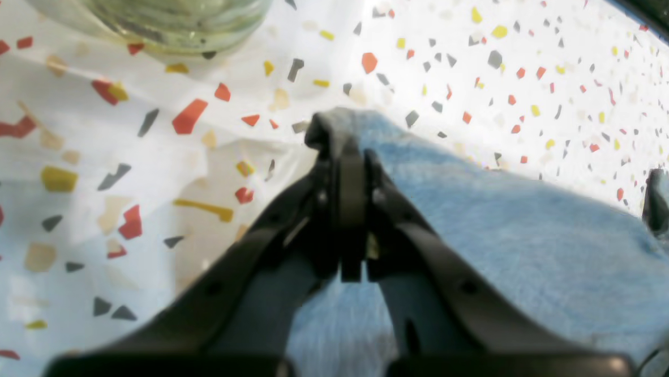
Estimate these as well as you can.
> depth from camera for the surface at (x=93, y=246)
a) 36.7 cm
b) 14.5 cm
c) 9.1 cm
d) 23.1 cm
b) 14.5 cm
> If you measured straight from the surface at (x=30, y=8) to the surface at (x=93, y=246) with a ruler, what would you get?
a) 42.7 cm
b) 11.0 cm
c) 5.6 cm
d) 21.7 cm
b) 11.0 cm
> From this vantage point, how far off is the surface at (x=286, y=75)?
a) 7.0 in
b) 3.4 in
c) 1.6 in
a) 7.0 in
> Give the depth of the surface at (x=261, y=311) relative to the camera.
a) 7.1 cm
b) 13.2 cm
a) 7.1 cm
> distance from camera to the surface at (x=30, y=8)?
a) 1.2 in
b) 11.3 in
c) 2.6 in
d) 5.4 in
d) 5.4 in
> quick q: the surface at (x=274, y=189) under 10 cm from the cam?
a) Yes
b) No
b) No
